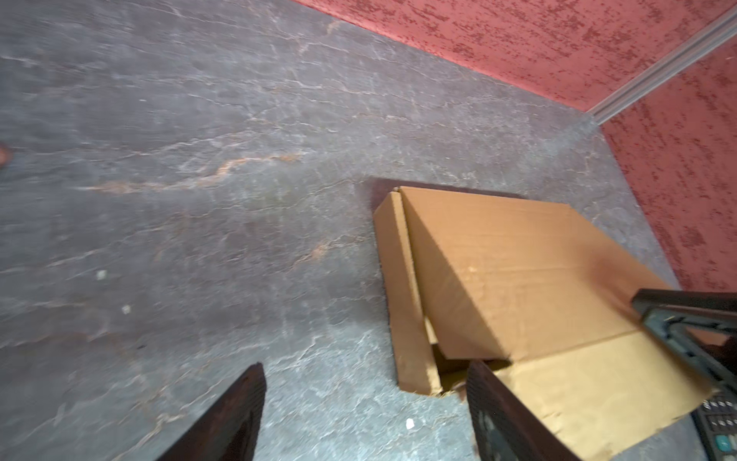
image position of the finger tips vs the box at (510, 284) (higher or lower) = Lower.
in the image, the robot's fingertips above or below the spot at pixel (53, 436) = Above.
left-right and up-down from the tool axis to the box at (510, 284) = 4.3 in to the right; 1.2 in down.
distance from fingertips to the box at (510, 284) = 5.7 in.
